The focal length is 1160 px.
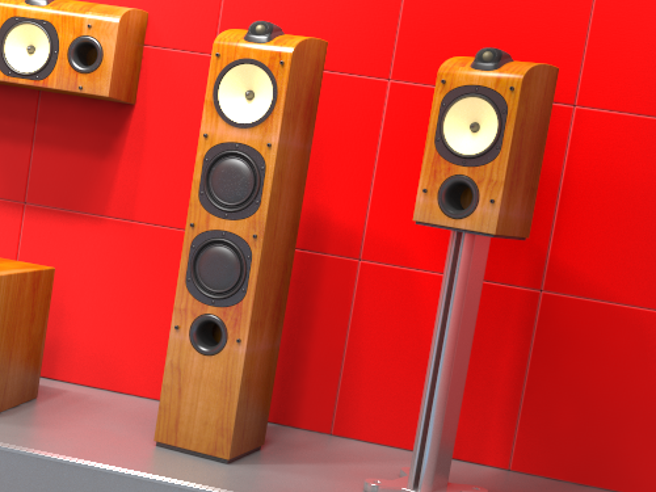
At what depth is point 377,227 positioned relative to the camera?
3.22 metres

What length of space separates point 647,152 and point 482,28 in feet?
1.80

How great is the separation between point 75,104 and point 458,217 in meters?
1.29

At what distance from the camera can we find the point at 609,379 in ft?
10.3

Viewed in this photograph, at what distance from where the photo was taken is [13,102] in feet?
11.1

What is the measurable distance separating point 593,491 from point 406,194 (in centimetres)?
94

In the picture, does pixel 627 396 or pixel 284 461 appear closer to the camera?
pixel 284 461

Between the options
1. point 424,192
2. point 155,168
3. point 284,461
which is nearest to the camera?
point 424,192

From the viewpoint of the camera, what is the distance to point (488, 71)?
263 cm

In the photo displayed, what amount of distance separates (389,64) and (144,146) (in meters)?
0.73

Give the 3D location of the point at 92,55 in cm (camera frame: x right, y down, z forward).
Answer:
(-68, -55, 333)

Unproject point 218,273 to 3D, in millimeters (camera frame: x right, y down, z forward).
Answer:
(-260, 65, 2747)

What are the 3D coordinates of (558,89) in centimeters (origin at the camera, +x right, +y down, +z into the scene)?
(61, -41, 314)

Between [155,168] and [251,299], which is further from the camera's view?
[155,168]

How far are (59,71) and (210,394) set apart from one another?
995 millimetres

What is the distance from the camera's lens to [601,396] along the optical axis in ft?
10.3

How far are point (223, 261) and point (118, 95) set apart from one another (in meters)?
0.70

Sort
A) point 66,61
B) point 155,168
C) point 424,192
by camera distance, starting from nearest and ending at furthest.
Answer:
1. point 424,192
2. point 66,61
3. point 155,168

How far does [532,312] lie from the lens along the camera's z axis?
10.4ft

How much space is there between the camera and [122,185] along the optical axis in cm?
333

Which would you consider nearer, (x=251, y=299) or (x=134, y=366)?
(x=251, y=299)

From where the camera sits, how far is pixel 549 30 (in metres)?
3.14

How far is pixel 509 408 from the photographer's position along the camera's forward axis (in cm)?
318
